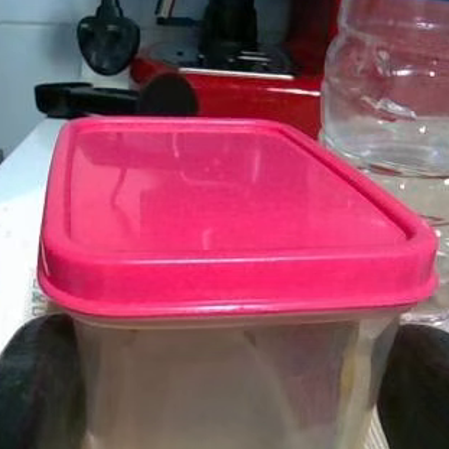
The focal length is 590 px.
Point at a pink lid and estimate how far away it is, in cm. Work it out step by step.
Position in the image: (178, 217)
Opposite edges: (43, 216), (423, 222)
Size in pixels = √((423 − 43)² + (222 − 216)²) = 380 px
True size ≈ 6.3 cm
Depth = focal length × true size ÷ size in pixels = 590 × 6.3 ÷ 380 = 9.8 cm
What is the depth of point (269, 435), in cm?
10.7
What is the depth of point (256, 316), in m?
0.088
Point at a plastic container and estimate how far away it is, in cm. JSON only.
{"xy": [236, 273], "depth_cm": 8.6}
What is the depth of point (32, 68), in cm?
56.1
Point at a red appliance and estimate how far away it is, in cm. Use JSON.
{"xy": [270, 83], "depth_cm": 37.6}
